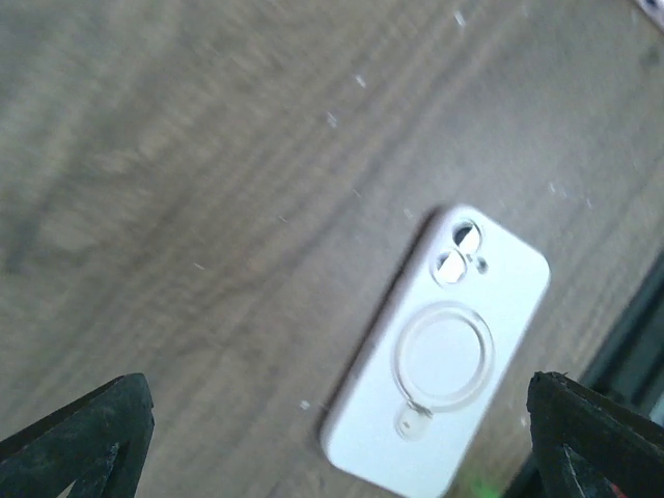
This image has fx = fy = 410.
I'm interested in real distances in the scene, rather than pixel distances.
The spot at (22, 190) to the spot at (413, 423), how far? Roughly is fine.
About 22 cm apart.
What's the as-the-crow-flies distance from the spot at (176, 238) to the spot at (579, 473)? Roughly is fine.
Estimated: 18 cm.
Is it more than 9.6 cm from the camera to the spot at (413, 423)? True or false?
true
How far does the spot at (176, 238) lie from the point of view of this shot? Roughly is fine.
I'd estimate 19 cm.
Depth to the spot at (548, 431), please. Roughly is fine.
The depth is 9 cm.
